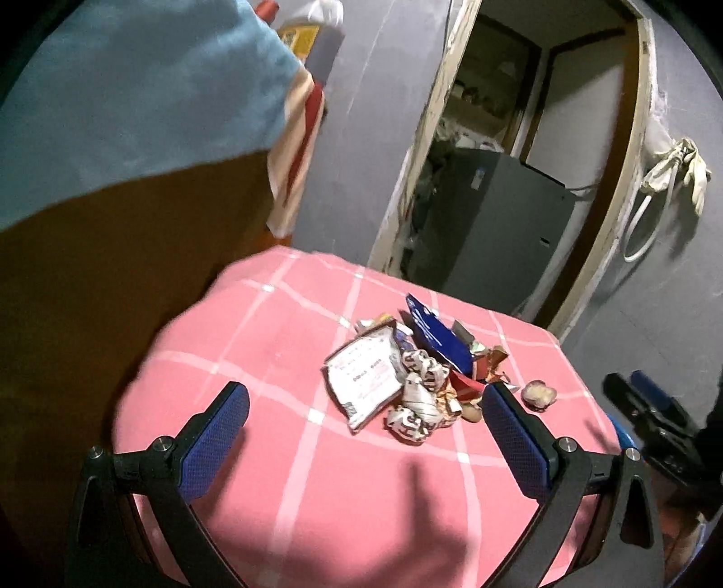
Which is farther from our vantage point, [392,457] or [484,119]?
[484,119]

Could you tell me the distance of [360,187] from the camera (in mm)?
605

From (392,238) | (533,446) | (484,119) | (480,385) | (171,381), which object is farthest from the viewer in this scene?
(484,119)

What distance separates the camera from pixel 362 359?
0.183 metres

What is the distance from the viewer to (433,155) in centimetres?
138.3

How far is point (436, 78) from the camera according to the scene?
46.4cm

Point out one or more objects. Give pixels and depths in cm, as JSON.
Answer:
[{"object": "grey cabinet", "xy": [492, 225], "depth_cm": 99.8}, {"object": "flat white printed wrapper", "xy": [366, 376], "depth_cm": 18.0}, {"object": "bench", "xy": [253, 343], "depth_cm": 17.3}]

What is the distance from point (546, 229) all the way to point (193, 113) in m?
1.310

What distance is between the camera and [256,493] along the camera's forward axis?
0.104 m

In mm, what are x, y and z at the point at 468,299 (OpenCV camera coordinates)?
(469, -23, 1179)

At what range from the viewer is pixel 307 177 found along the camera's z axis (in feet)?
1.919

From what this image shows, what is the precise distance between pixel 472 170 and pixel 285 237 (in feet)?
3.098

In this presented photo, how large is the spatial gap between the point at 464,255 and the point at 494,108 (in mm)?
1342

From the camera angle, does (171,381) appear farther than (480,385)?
No

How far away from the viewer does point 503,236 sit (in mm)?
1022

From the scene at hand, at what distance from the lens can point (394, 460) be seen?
5.90 inches

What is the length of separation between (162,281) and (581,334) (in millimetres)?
1180

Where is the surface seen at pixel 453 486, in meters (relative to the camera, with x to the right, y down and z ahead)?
(0.057, 0.114, 0.141)
